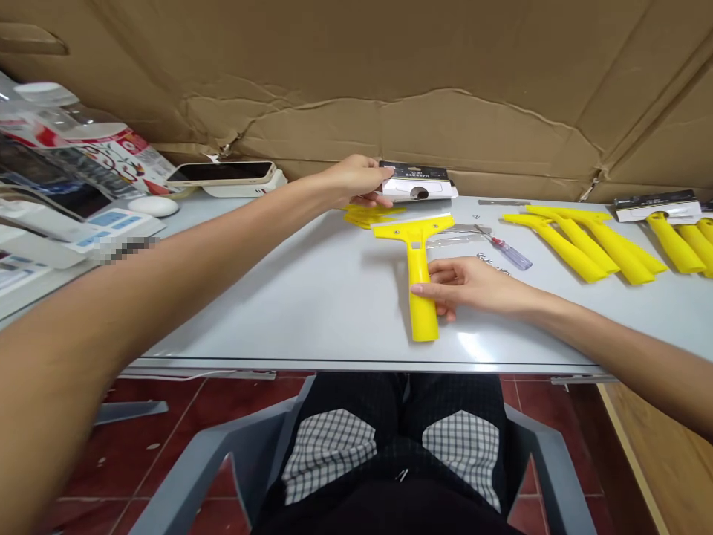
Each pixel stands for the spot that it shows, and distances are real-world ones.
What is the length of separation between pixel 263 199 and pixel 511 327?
0.316 m

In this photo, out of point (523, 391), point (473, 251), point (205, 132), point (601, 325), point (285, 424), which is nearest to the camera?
point (601, 325)

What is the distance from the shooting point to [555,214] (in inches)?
12.51

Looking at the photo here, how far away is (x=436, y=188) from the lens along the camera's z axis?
0.353m

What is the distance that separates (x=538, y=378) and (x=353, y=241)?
109.0 centimetres

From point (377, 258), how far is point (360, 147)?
262 millimetres

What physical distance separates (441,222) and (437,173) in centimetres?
15.8

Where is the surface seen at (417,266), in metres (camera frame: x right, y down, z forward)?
(0.070, -0.001, 0.264)

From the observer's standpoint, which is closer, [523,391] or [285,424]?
[285,424]

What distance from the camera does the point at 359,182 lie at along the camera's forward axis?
0.954ft

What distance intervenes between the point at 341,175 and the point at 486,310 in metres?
0.249

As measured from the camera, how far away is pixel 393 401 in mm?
506

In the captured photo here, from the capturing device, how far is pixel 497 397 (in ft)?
1.379

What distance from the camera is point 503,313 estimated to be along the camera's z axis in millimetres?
194

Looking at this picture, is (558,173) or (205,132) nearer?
(558,173)

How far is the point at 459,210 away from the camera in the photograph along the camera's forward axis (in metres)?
0.385

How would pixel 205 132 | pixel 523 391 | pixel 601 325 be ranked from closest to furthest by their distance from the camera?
pixel 601 325 → pixel 205 132 → pixel 523 391

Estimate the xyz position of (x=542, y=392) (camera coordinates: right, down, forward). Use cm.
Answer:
(73.5, 67.8, 79.2)

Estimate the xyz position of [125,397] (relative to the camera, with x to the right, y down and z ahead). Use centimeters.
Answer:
(-74.7, 59.7, 111.9)

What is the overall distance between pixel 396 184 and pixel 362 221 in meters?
0.093

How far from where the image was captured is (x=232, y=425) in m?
0.481

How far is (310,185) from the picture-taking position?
274 mm
